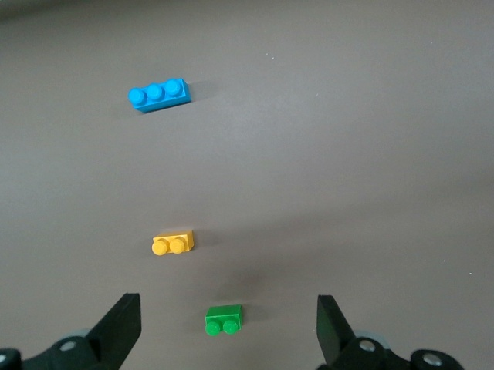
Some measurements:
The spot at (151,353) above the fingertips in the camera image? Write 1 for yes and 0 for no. 0
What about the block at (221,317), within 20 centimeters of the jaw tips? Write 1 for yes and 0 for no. 0
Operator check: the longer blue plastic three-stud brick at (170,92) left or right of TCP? Left
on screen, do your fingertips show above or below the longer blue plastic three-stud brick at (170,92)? Below
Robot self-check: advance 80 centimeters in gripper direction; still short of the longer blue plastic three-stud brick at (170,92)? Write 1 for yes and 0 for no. 0
